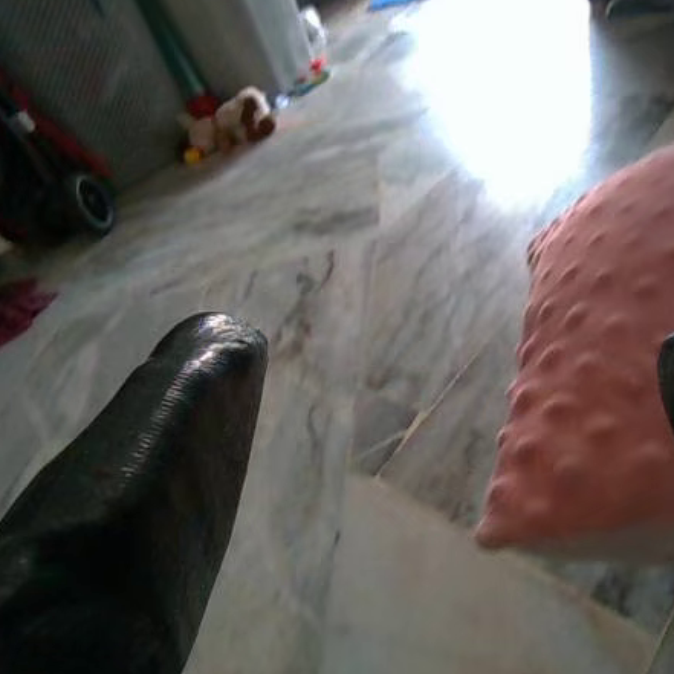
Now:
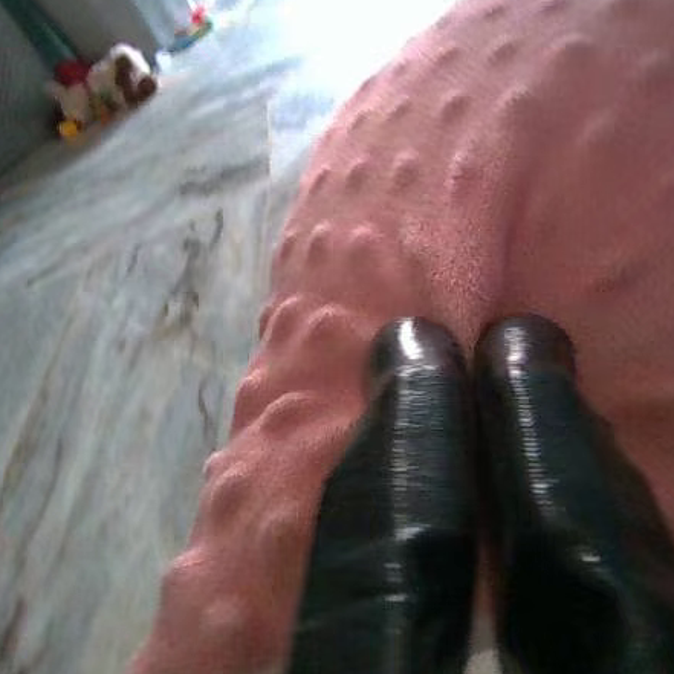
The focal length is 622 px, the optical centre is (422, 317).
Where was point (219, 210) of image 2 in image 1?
[331, 251]
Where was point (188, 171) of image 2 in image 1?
[303, 211]
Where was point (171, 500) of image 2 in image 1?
[281, 507]
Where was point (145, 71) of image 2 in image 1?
[267, 112]
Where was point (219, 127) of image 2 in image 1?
[333, 173]
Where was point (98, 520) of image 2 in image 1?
hidden
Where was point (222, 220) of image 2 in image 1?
[333, 261]
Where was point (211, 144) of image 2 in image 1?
[325, 188]
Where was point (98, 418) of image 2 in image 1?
hidden
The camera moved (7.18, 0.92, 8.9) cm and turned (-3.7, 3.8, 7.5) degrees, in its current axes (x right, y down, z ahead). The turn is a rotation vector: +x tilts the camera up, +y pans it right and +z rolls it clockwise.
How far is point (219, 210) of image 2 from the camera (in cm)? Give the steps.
Same point in image 1: (331, 251)
Lens distortion: small
With the camera's turn undone = (331, 251) rotated by (3.7, -3.8, -7.5) degrees = (277, 225)
Disparity in x = 277 - 219 = 58 px
Pixels from centre = 277 - 422 = -145 px
Depth = (focal length × move right - pixels from centre × move ahead) / disparity = (622 × 7.18 - (-145) × 8.9) / 58 = (4465.96 - (-1290.5)) / 58 = 5756.46 / 58 = 99.2 cm
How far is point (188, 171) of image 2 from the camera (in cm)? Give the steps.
Same point in image 1: (303, 211)
Lens distortion: small
With the camera's turn undone = (303, 211) rotated by (3.7, -3.8, -7.5) degrees = (242, 187)
Disparity in x = 242 - 188 = 54 px
Pixels from centre = 242 - 422 = -180 px
Depth = (focal length × move right - pixels from centre × move ahead) / disparity = (622 × 7.18 - (-180) × 8.9) / 54 = (4465.96 - (-1602)) / 54 = 6067.96 / 54 = 112.4 cm
